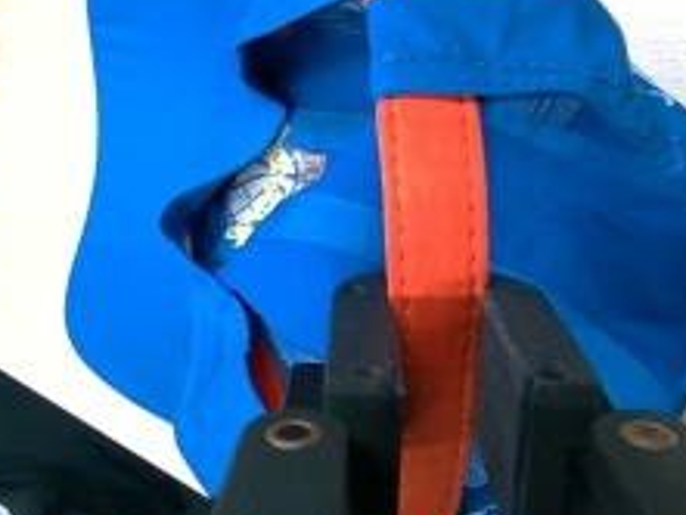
depth reading for the orange strap at pixel (429, 209): 102 millimeters
the spot at pixel (107, 423) range from camera: 281 millimeters
depth to the spot at pixel (103, 361): 265 millimeters
nearer item, the spot at pixel (17, 150) vs the spot at pixel (156, 206): the spot at pixel (156, 206)
depth at the spot at pixel (495, 277): 108 millimeters
the spot at pixel (265, 224) camera distance: 177 millimeters
depth of the spot at pixel (197, 91): 262 millimeters
